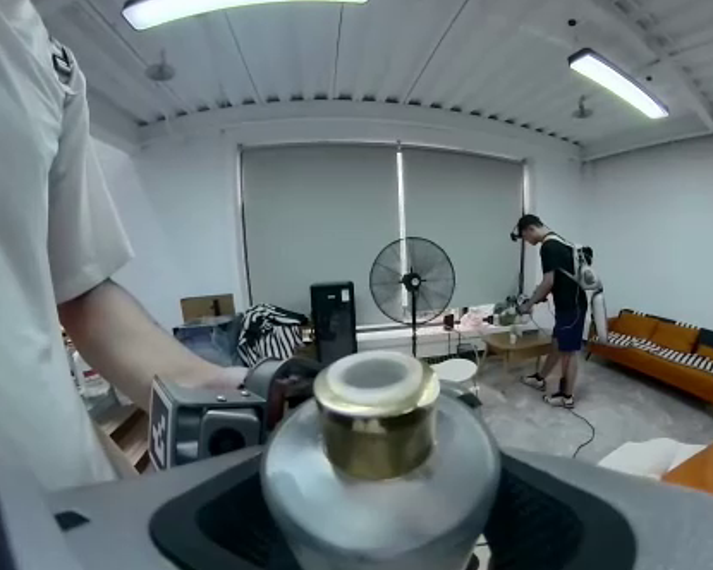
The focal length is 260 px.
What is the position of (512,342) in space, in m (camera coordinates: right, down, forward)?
(1.534, 0.535, 2.233)

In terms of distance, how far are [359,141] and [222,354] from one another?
264.7 cm

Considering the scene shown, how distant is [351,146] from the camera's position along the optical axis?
9.530 ft

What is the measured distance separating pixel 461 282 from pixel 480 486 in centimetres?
343.3

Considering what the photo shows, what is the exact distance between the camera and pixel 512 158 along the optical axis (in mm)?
3086

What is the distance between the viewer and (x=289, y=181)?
2863 millimetres

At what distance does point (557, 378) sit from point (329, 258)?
113.49 inches

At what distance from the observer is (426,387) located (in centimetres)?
5.9

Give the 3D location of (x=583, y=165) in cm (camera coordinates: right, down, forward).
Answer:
(334.3, -195.5, 299.9)

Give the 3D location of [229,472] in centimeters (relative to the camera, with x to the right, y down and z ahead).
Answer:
(-3.9, 5.3, 6.1)

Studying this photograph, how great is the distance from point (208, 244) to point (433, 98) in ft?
9.359

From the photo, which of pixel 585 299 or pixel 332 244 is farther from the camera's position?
pixel 332 244

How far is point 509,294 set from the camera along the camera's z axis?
333.2cm

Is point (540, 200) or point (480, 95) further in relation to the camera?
point (540, 200)

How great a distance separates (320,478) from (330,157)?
322.5 centimetres

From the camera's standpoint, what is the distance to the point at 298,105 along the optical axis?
253.3cm

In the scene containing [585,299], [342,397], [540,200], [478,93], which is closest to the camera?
[342,397]

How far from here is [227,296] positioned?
2681mm

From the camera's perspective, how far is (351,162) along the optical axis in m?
2.922

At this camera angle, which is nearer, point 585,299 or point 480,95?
point 585,299

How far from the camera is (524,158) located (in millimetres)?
3068

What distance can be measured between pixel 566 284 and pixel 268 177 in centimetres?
308.4

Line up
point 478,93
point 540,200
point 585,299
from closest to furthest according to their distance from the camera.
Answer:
point 585,299, point 478,93, point 540,200
